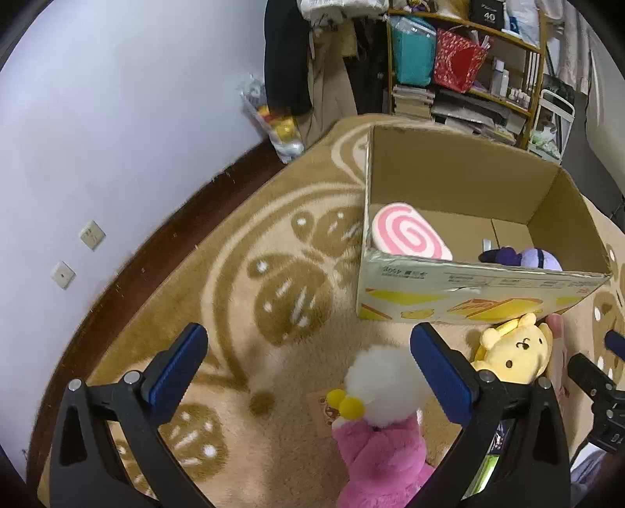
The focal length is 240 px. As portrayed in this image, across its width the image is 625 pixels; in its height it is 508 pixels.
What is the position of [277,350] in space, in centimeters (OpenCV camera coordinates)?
(-2.9, 8.7, 20.7)

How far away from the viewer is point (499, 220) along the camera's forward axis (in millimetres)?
238

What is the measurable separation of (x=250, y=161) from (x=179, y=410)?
46.33 inches

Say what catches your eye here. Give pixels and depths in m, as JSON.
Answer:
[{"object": "tan patterned carpet", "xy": [242, 297], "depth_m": 0.244}]

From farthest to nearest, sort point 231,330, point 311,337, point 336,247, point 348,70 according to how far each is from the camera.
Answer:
point 348,70, point 336,247, point 231,330, point 311,337

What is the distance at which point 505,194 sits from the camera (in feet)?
0.67

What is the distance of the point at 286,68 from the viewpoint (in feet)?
2.43

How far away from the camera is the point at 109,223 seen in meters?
0.68

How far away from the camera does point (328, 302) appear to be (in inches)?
8.74

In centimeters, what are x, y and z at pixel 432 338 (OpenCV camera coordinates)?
(5.2, 3.5, 8.7)

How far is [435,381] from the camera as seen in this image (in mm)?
76

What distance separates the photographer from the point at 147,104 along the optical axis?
59.9cm

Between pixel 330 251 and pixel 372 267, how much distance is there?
14.1 centimetres

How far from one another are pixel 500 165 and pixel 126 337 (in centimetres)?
47.2

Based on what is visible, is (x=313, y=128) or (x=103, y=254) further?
(x=313, y=128)

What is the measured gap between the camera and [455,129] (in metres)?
0.84

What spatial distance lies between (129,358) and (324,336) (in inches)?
9.14

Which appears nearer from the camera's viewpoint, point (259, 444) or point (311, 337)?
point (259, 444)
